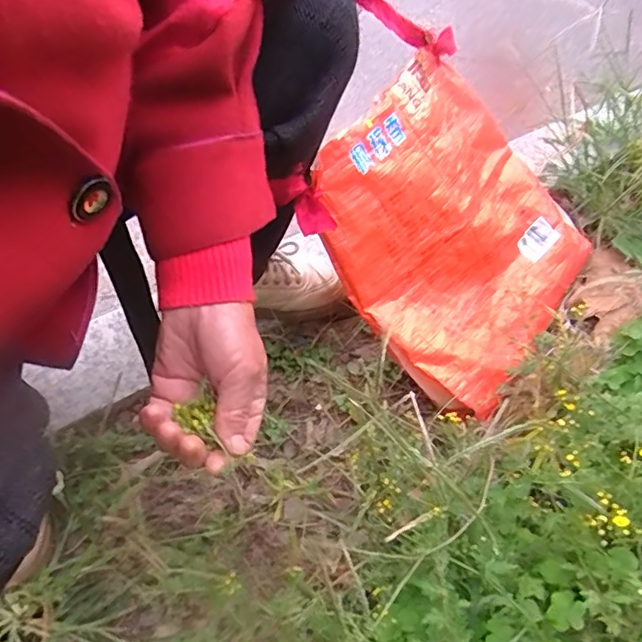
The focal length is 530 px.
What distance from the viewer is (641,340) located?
1.933ft

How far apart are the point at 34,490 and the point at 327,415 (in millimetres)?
400

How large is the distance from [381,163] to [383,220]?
64 millimetres

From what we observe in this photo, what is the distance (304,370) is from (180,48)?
0.461 metres

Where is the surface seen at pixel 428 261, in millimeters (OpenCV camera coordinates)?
(135, -74, 658)

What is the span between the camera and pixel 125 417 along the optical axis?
0.693 m

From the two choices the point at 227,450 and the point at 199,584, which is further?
the point at 199,584

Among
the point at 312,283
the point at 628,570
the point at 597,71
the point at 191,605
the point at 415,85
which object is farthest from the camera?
the point at 597,71

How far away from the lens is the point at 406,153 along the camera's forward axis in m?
0.617

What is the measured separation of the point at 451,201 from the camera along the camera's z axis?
654mm

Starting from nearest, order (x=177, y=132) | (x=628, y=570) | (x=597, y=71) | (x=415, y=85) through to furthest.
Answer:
1. (x=177, y=132)
2. (x=628, y=570)
3. (x=415, y=85)
4. (x=597, y=71)

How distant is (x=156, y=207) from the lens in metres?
0.358

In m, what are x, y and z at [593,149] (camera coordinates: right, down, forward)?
(0.485, -0.306, 0.922)

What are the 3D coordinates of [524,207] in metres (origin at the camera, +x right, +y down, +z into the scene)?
(0.285, -0.159, 0.730)

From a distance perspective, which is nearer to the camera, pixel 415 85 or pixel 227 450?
pixel 227 450

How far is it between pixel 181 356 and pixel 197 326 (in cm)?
2.8

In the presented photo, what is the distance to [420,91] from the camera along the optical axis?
633mm

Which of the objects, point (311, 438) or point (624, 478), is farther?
point (311, 438)

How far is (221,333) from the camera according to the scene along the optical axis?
13.77 inches

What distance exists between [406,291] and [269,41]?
0.347 meters

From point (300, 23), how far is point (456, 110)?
0.372 metres

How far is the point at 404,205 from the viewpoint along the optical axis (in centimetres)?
62.1

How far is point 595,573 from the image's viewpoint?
0.434m
